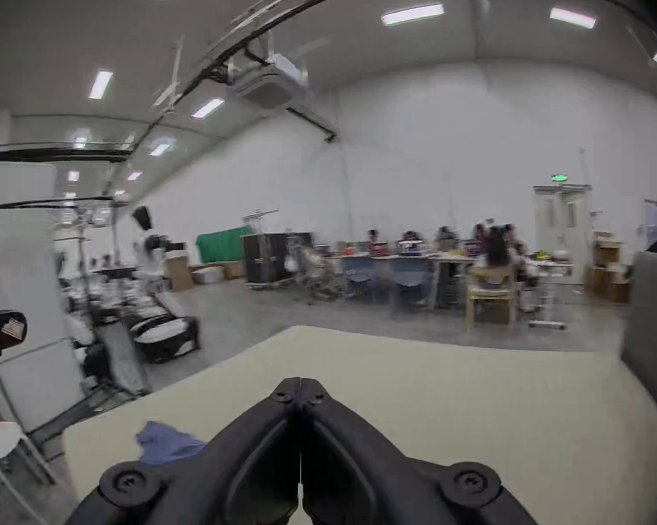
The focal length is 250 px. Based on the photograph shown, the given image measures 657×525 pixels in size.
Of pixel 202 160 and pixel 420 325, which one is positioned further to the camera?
pixel 202 160

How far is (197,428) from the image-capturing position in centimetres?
60.6

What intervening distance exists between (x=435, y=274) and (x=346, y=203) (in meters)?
3.463

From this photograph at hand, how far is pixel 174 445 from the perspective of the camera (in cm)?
49.1

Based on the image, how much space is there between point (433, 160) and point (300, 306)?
13.527ft

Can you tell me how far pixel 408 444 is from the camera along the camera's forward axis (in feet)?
1.802

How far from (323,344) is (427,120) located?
5489 millimetres

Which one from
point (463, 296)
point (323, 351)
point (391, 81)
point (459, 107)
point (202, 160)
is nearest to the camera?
point (323, 351)

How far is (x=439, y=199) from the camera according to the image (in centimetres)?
491.9

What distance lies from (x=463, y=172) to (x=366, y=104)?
113.04 inches

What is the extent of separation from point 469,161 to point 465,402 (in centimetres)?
522.1

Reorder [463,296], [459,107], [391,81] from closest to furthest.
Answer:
[463,296] < [459,107] < [391,81]

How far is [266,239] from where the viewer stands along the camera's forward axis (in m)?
5.554

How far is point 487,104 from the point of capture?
4.012 metres

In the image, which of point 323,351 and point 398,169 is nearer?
point 323,351

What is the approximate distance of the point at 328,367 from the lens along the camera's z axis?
1047 mm

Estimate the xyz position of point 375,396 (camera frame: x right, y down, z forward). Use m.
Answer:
(0.180, 0.480, 0.805)

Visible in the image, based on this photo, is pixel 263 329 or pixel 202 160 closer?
pixel 263 329

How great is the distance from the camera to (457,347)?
1.122 meters

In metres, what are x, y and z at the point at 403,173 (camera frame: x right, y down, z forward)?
(1.715, -1.989, 5.228)

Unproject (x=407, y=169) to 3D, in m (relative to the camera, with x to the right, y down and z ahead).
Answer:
(1.790, -2.090, 5.174)

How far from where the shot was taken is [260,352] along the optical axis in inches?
48.03

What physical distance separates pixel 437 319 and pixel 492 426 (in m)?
2.680
